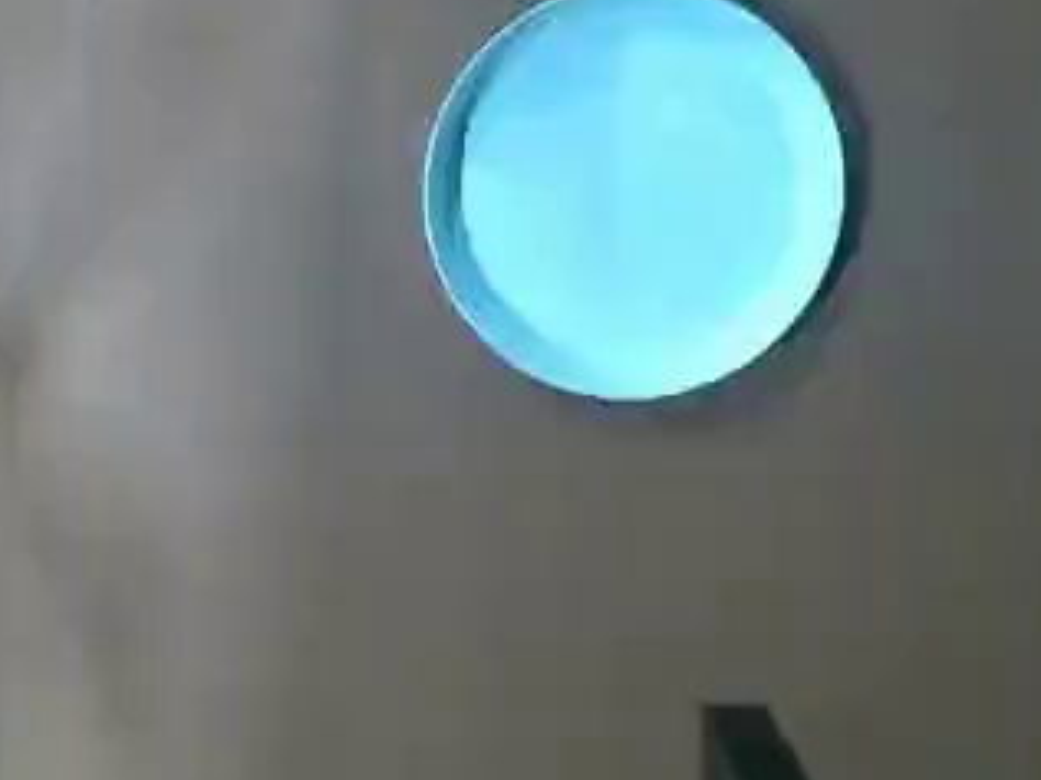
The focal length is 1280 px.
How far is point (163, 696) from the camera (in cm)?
62.4
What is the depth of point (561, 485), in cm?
60.2
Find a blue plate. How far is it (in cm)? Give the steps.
Position in the image: (637, 149)
Endpoints: (426, 190), (841, 190)
Size in pixels = 841 − 426 = 415 px
Actual size ≈ 18.5 cm
Depth = focal length × actual size / size in pixels = 1280 × 18.5 / 415 = 57.1 cm
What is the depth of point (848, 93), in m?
0.57
